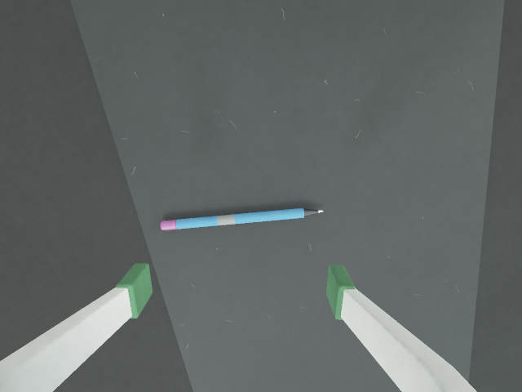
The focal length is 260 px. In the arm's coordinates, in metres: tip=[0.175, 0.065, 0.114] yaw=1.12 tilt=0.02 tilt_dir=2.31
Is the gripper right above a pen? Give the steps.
Pen: pixel (237, 218)
Spot straight below the gripper: (245, 226)
Offset right in the picture ≈ -0.005 m
Offset up in the picture ≈ 0.011 m
Picture right, in the arm's axes = (cos(yaw), sin(yaw)) = (cos(1.12), sin(1.12)) = (0.436, 0.900)
Picture up, in the arm's axes = (-sin(yaw), cos(yaw)) = (-0.900, 0.436)
Move = offset right × picture right + offset up × picture up = -0.005 × (0.436, 0.900) + 0.011 × (-0.900, 0.436) = (-0.012, 0.000) m
Goal = tip + move = (0.175, 0.065) + (-0.012, 0.000) = (0.163, 0.065) m
Length of the move = √((-0.012)² + 0.000²) = 0.012 m
Lined up (within 0.02 m)? 0.012 < 0.02, so yes
